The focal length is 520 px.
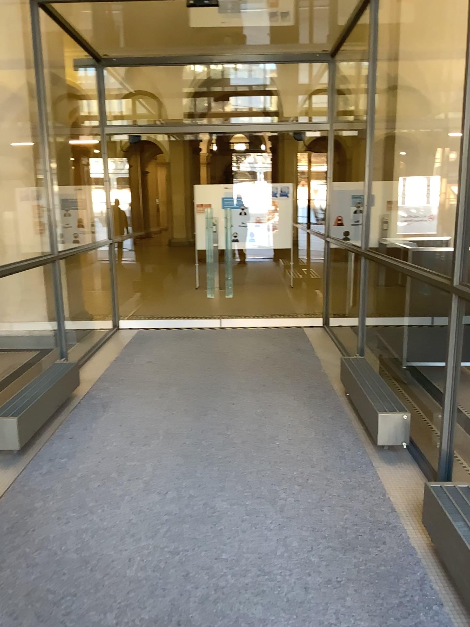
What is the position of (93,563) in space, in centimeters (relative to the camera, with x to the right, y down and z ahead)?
(-62, 114, 230)

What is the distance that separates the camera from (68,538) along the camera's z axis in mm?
2463

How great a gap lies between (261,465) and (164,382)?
1.68 meters

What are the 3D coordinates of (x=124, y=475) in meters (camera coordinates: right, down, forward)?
(-0.64, 0.98, 3.03)

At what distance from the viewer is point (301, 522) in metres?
2.57

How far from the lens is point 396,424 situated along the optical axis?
317 centimetres

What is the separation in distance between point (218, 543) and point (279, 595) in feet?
1.35

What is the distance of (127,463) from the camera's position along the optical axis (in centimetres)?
318

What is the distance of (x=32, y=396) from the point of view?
3.58 metres

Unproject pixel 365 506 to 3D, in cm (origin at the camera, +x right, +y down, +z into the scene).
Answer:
(67, 103, 267)

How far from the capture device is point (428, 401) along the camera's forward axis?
333 centimetres

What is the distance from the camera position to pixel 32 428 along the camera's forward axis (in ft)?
11.2

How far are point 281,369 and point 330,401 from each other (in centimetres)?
85

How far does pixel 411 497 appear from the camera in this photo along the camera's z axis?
273cm

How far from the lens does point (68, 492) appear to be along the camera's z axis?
2.86 meters

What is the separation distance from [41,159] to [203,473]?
3.06m

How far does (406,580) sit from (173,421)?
6.64 ft

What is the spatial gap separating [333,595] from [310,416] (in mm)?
1785
